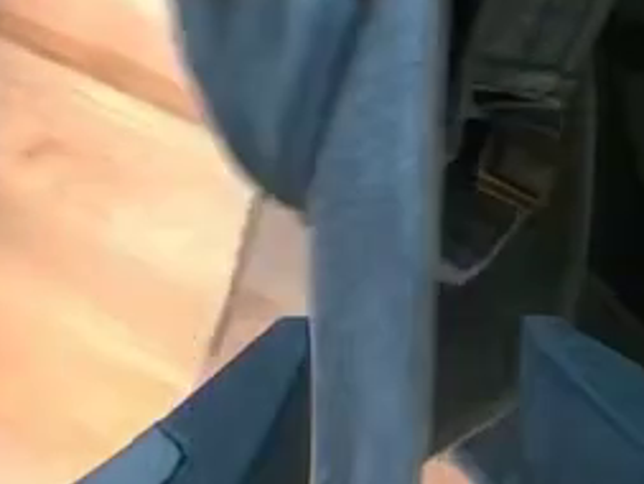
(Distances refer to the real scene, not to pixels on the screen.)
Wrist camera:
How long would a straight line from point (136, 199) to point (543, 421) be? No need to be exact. 22 cm
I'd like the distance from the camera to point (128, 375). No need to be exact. 30 cm
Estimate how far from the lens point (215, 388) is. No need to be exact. 8 cm
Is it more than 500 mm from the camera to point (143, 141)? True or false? False
